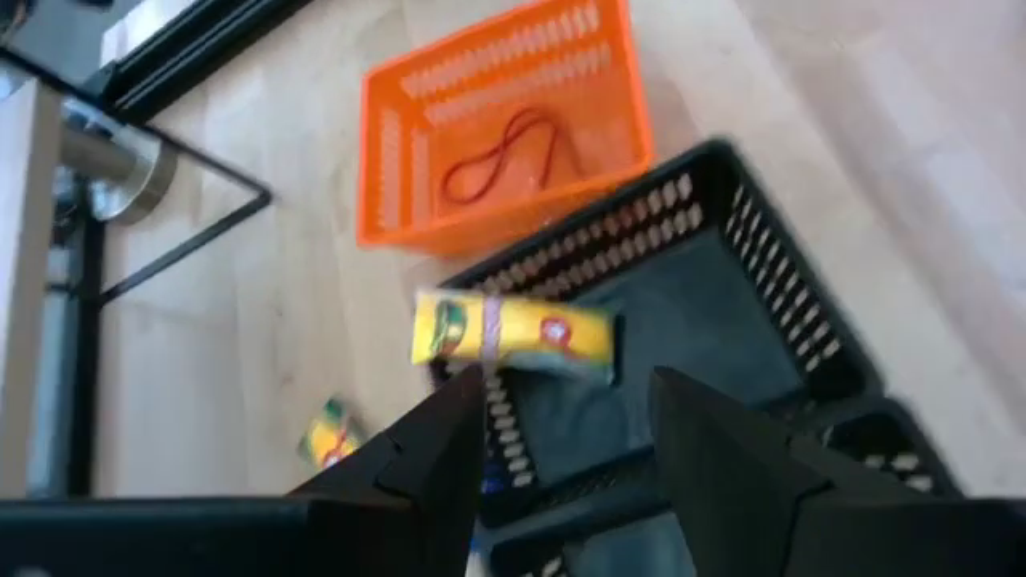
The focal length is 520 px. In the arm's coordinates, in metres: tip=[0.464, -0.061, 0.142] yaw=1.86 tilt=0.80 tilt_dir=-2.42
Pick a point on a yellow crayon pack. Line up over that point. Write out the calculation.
Yellow crayon pack: pixel (513, 334)
Going straight down, the gripper lands at: (669, 439)
Gap right in the image ~ -0.053 m
Gap up in the image ~ 0.041 m
Image right, in the arm's axes = (cos(yaw), sin(yaw)) = (cos(1.86), sin(1.86)) = (-0.285, 0.958)
Image up, in the arm's axes = (-sin(yaw), cos(yaw)) = (-0.958, -0.285)
Move = gap right * image right + gap up * image up = -0.053 * (-0.285, 0.958) + 0.041 * (-0.958, -0.285) = (-0.024, -0.062) m
Goal = tip + move = (0.464, -0.061) + (-0.024, -0.062) = (0.440, -0.123) m
Distance to move = sqrt((-0.024)**2 + (-0.062)**2) = 0.066 m
Lined up to begin with (within 0.02 m)? 0.066 >= 0.02, so no
